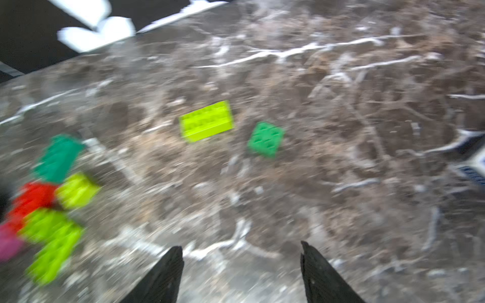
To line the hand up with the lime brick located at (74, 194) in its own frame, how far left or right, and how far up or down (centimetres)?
22.2 centimetres to the left, then 5.5 centimetres down.

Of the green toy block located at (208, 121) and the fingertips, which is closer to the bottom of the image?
The fingertips.

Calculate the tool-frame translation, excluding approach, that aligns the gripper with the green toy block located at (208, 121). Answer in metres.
0.045 metres to the left, then 0.025 metres up.

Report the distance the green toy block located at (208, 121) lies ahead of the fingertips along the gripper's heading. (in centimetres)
Approx. 15.7 centimetres.

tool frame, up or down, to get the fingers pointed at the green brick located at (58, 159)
Down.

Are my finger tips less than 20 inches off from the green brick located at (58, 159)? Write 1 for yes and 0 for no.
1

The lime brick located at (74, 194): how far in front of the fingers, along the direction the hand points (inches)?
Approx. 4.6 inches.

